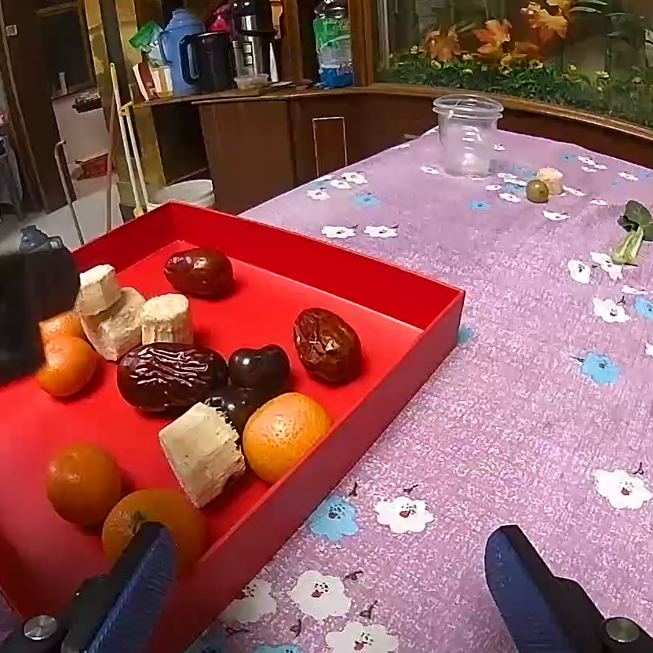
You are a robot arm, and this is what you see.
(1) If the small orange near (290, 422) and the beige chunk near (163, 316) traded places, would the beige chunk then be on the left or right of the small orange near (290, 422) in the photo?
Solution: right
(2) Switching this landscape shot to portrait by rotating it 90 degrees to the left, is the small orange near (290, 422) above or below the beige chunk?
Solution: above
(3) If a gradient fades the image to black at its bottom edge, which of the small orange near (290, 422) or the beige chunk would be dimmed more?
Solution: the small orange
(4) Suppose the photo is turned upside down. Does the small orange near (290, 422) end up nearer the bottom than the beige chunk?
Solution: no
